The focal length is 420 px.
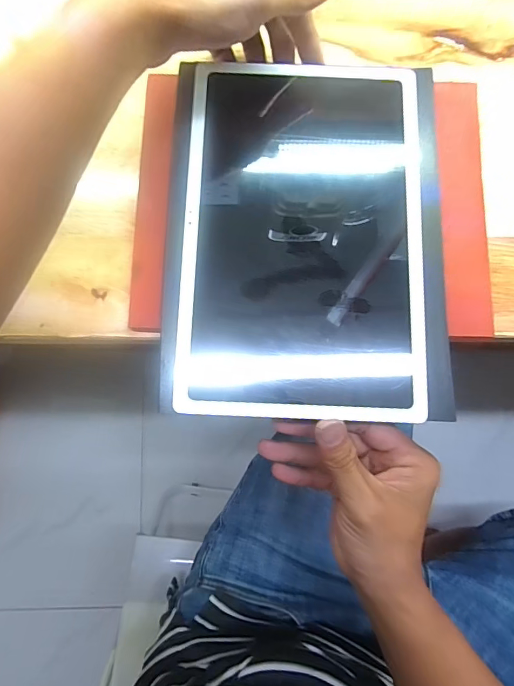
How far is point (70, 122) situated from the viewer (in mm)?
198

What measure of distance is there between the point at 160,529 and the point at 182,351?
2.540ft

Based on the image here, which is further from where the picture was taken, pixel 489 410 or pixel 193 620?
pixel 489 410

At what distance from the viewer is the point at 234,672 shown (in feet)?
1.131

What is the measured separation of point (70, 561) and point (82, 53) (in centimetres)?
101.5

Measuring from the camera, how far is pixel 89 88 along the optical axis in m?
0.196

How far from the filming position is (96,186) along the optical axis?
0.984 ft

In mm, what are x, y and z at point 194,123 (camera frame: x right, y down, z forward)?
(-43, -149, 280)

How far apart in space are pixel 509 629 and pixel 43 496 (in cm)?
87.6

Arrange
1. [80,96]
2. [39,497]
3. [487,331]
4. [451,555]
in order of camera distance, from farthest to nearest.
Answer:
[39,497], [451,555], [487,331], [80,96]

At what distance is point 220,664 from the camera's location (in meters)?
0.355

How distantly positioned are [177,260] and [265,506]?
300 mm

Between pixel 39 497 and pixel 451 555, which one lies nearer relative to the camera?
pixel 451 555

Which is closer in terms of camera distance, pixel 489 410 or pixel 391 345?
pixel 391 345

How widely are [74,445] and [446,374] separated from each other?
0.885 metres

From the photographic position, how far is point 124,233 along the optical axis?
0.298m

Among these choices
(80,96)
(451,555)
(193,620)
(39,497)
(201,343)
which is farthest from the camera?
(39,497)

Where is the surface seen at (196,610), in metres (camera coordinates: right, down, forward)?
(-0.059, 0.259, 0.407)

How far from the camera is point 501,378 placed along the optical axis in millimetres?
995

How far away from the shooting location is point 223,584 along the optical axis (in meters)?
0.424

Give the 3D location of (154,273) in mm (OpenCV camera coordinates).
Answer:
(-69, -47, 277)

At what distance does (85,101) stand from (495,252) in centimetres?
28.4

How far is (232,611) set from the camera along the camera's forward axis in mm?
401
